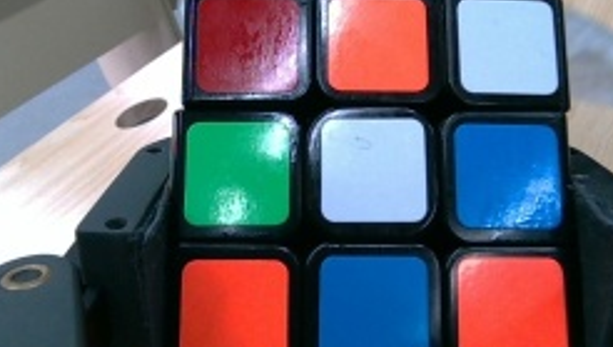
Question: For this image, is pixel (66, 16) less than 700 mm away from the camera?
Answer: No.

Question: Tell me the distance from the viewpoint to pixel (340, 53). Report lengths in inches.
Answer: 3.4 in.

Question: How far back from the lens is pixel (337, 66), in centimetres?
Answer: 8.5 cm.

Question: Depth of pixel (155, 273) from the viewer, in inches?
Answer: 3.0 in.

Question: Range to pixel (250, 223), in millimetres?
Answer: 83 mm.

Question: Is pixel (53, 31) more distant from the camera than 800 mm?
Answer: Yes.

